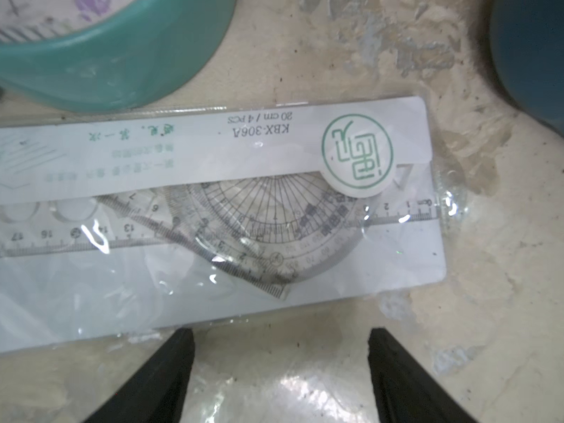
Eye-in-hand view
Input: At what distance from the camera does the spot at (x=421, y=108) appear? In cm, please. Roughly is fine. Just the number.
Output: 11
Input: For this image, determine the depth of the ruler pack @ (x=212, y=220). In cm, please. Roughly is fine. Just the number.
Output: 10
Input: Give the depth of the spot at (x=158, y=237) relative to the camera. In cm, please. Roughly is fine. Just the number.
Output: 9
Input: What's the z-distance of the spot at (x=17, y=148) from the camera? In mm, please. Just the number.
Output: 89
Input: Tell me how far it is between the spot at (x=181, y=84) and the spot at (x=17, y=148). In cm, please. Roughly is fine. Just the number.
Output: 6
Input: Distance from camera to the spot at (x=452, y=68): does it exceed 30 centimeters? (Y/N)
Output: N
